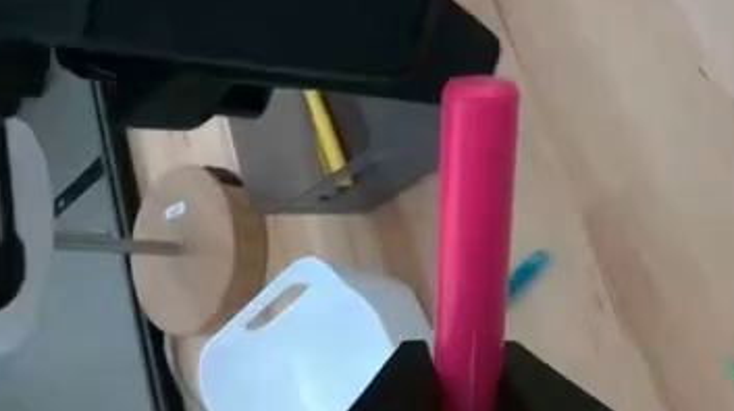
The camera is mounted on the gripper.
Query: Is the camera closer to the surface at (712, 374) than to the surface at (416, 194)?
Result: yes
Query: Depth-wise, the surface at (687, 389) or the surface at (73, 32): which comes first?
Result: the surface at (73, 32)
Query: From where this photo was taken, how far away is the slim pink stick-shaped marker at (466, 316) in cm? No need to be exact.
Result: 9 centimeters
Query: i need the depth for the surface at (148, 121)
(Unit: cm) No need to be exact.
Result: 15 centimeters
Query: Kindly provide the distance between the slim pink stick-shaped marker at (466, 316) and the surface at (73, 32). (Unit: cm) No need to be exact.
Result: 6 centimeters
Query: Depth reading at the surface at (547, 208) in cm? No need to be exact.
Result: 39 centimeters
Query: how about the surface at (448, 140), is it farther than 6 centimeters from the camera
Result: yes
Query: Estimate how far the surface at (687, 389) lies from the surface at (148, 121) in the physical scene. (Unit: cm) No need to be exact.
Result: 30 centimeters
